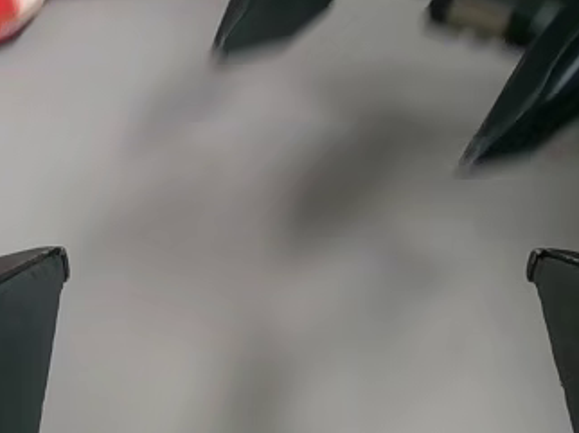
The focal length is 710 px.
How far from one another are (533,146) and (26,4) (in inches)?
10.44

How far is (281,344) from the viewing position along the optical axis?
7.87 inches

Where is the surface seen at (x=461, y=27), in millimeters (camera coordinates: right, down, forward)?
(51, -56, 213)

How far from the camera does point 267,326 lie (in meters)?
0.204

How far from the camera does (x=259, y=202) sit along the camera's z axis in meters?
0.245

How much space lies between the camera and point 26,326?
8.4 cm

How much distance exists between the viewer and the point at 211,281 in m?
0.215

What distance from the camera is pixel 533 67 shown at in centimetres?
14.7

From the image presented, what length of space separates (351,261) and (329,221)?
19 millimetres

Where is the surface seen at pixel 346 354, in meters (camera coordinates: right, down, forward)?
(0.015, 0.038, 0.199)

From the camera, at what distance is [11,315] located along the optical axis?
3.09 inches

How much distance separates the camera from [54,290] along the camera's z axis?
0.098 metres

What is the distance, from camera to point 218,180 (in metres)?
0.251

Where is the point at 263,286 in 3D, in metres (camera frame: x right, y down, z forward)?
(-0.008, 0.021, 0.216)
